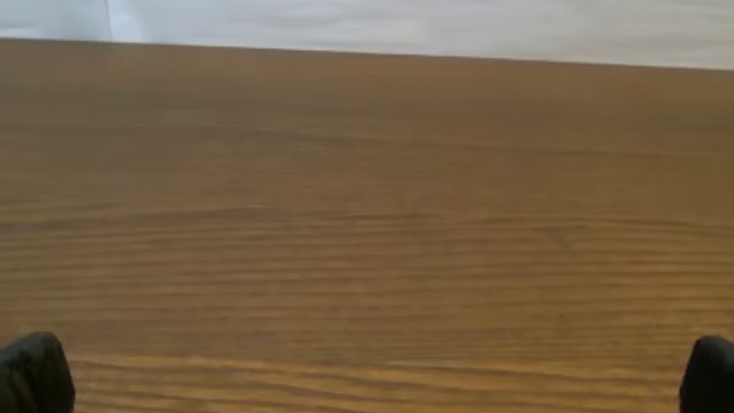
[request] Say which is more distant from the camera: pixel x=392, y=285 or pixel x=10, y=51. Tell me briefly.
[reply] Comparing pixel x=10, y=51 and pixel x=392, y=285, the more distant object is pixel x=10, y=51.
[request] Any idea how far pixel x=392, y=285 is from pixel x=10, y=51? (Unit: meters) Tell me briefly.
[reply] The estimated distance from pixel x=10, y=51 to pixel x=392, y=285 is 0.457m.
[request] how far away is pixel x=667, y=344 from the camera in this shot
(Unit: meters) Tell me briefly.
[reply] Seen from the camera, pixel x=667, y=344 lies at a depth of 0.340m.
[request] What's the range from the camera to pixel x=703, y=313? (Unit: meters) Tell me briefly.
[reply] Seen from the camera, pixel x=703, y=313 lies at a depth of 0.360m.
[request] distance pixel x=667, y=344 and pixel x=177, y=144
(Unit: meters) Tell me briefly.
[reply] The direct distance between pixel x=667, y=344 and pixel x=177, y=144 works out to 0.353m.
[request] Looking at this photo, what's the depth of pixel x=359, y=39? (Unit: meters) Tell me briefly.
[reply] Pixel x=359, y=39 sits 0.621m from the camera.
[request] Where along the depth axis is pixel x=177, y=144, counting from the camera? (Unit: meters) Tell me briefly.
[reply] Relative to the camera, pixel x=177, y=144 sits at a depth of 0.476m.
